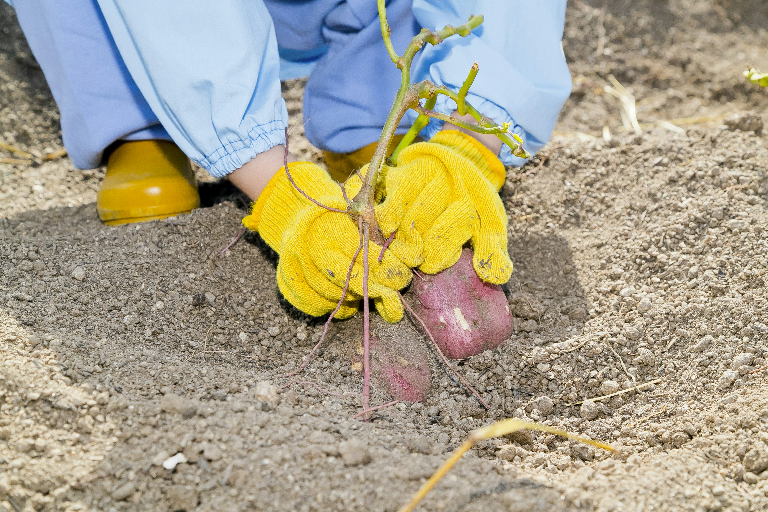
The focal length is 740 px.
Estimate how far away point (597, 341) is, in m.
0.634
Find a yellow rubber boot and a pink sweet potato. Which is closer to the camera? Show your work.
Yellow rubber boot: at (146, 183), depth ≈ 74.6 cm
Pink sweet potato: at (462, 309), depth ≈ 63.4 cm
Depths: 63.4 < 74.6
Closer to the camera: pink sweet potato
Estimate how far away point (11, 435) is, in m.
0.484
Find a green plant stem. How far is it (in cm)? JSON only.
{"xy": [398, 110], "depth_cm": 57.9}
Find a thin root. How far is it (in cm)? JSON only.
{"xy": [336, 308], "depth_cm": 60.2}
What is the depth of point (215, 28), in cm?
60.1
